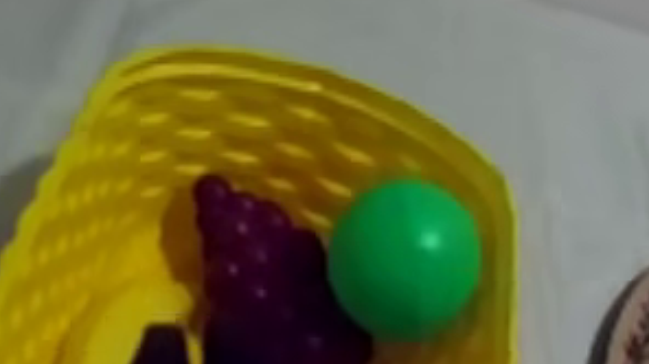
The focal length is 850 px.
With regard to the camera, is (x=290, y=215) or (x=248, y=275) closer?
(x=248, y=275)

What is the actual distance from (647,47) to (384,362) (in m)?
0.421

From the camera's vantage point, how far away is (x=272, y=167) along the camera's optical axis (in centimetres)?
41.6

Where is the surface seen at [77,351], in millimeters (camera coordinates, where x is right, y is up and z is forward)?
(-106, -75, 354)

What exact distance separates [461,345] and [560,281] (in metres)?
0.150

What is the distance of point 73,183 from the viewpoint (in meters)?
0.339

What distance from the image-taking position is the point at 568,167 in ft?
1.784

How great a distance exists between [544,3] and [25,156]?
17.22 inches

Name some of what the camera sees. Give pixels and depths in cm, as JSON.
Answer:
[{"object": "dark grapes", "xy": [255, 268], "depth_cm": 37.8}, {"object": "pear", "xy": [406, 257], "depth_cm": 34.8}, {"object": "basket", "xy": [95, 224], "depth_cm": 37.3}]

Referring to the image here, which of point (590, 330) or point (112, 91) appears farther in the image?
point (590, 330)

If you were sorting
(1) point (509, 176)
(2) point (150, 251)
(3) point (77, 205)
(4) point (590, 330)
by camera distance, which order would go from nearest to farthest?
(3) point (77, 205)
(2) point (150, 251)
(4) point (590, 330)
(1) point (509, 176)

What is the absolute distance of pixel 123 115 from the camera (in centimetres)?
36.7

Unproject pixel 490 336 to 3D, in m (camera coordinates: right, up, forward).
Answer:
(0.068, -0.062, 0.335)

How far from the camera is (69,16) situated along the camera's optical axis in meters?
0.525

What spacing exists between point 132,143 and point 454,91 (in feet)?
0.857

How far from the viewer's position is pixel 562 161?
54.6cm

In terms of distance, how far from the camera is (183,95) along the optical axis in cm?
38.2

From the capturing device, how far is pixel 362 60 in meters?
0.566
